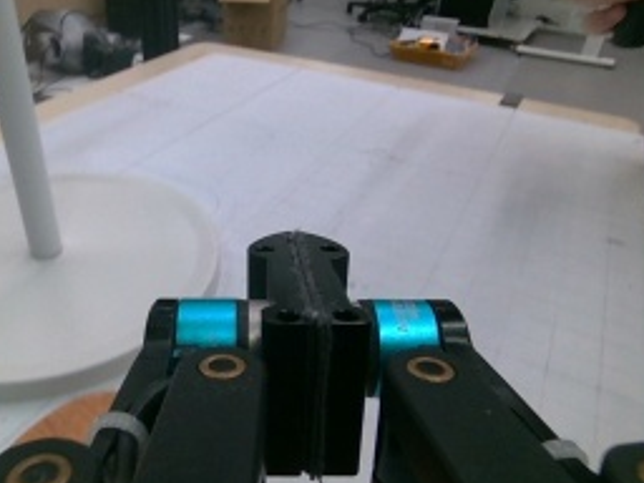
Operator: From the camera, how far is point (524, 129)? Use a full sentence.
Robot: In this image, the depth of point (524, 129) is roughly 57.8 cm.
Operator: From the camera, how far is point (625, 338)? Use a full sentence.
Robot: In this image, the depth of point (625, 338) is roughly 32.1 cm.
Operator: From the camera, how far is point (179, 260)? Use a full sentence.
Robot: In this image, the depth of point (179, 260) is roughly 31.5 cm.
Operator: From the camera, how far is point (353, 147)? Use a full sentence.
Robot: In this image, the depth of point (353, 147) is roughly 50.5 cm.
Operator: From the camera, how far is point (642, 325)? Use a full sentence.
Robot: In this image, the depth of point (642, 325) is roughly 33.3 cm.
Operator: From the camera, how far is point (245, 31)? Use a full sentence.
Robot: In this image, the depth of point (245, 31) is roughly 301.0 cm.
